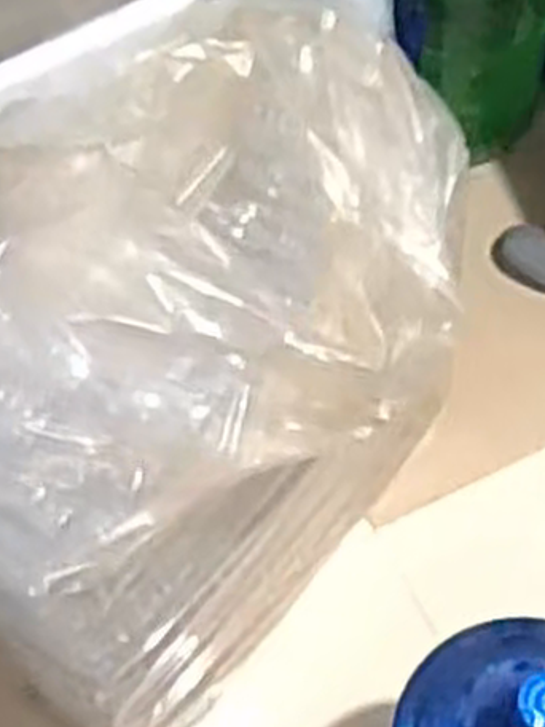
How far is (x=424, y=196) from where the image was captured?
3.835 ft

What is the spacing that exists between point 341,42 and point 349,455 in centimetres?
47.8

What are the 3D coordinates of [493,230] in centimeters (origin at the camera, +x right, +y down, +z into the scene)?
(31.1, -18.4, 184.2)

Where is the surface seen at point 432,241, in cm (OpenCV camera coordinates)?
(14.1, -10.5, 114.9)

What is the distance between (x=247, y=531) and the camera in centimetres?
131.4

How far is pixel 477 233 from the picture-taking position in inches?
72.56

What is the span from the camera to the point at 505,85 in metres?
1.810

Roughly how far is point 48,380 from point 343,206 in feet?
1.102

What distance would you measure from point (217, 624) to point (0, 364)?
0.490 metres

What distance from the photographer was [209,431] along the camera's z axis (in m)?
1.026

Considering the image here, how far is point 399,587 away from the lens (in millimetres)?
1614

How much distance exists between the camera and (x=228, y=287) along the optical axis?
1.013 meters

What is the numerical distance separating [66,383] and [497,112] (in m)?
1.008

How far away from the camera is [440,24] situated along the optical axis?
1761 millimetres

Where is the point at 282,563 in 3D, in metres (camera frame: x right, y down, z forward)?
(0.012, 0.228, 1.451)

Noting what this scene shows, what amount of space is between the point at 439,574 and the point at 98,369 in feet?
2.448

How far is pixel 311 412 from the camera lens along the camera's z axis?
1.122 meters
